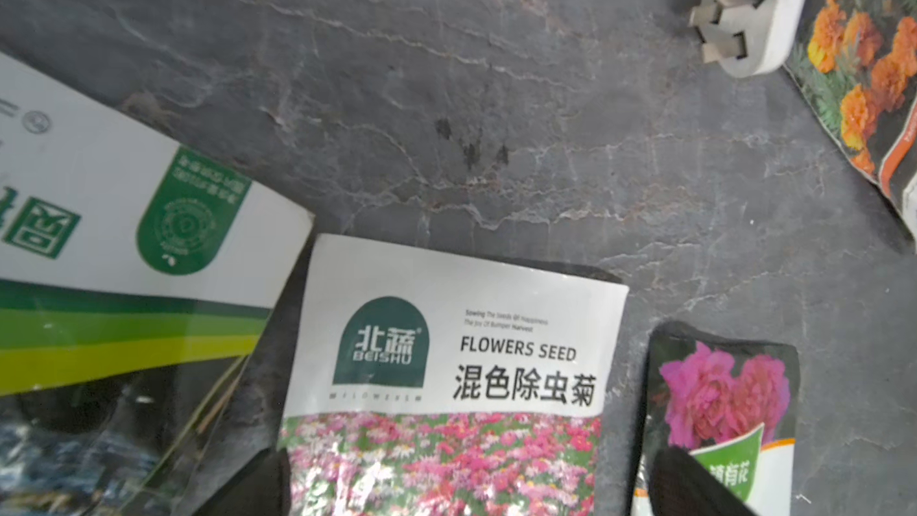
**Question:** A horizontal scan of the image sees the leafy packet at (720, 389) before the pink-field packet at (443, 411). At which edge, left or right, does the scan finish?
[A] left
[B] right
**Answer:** A

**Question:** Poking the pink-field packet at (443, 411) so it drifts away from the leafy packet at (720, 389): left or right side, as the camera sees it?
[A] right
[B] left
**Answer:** A

